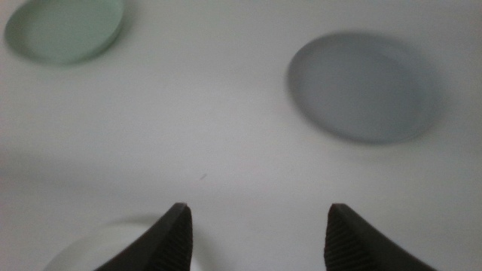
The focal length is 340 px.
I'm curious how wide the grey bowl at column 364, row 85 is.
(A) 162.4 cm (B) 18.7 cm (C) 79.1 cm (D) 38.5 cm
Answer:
(B)
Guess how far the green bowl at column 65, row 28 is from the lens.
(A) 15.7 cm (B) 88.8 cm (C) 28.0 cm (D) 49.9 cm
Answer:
(D)
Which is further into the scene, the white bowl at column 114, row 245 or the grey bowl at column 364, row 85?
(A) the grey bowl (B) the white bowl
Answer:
(A)
